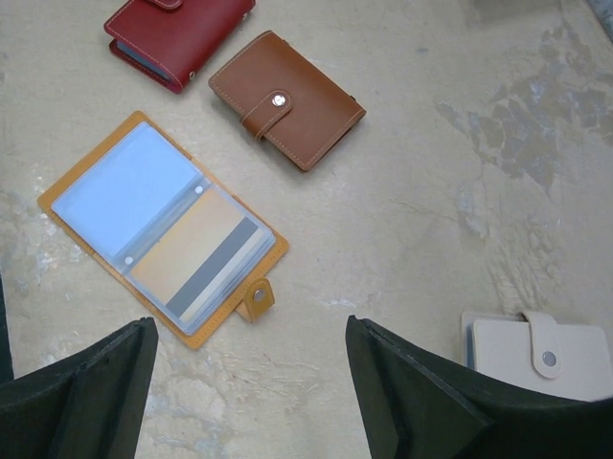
How far to the left or right of where the gripper is pointing is the brown snap wallet near (296,109) in mm? A rough figure will do. Don't use digits.
Answer: thirty-five millimetres right
Lateral shift needed to align the end effector with the dark red wallet near (170,32) in mm? A rough figure will do. Don't use digits.
Answer: sixty-two millimetres left
How far forward, along the gripper's axis, is the brown snap wallet near (296,109) from the tips of the jaws in mm? A rough figure will do. Don't use digits.
Answer: two hundred fifteen millimetres
if the hand moves 200 millimetres straight ahead, does it still fall short of the dark red wallet near (170,32)
Answer yes or no.
Answer: yes
